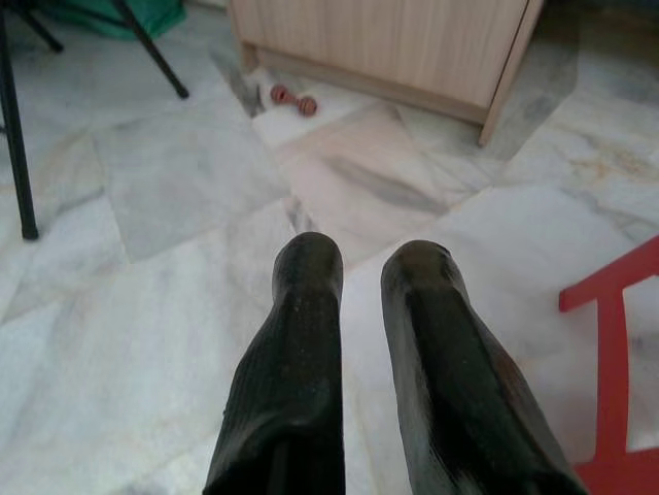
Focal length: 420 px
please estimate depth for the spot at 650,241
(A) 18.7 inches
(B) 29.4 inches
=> (A) 18.7 inches
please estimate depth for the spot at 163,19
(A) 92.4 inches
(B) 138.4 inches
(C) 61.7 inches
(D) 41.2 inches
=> (D) 41.2 inches
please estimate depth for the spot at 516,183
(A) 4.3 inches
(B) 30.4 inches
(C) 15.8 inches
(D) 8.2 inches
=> (B) 30.4 inches
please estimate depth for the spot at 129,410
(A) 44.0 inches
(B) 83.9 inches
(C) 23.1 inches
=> (C) 23.1 inches
